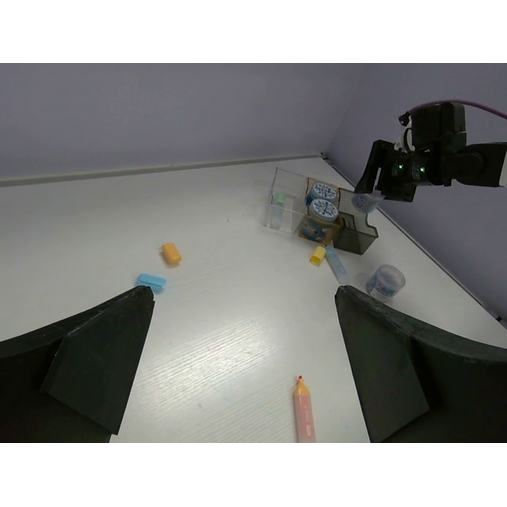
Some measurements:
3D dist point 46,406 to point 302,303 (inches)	20.0
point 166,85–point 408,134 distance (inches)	18.7
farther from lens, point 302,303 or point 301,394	point 302,303
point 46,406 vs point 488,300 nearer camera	point 46,406
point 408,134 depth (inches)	22.0
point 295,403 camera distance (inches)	17.2
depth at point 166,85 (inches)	24.3
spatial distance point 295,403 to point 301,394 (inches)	0.6
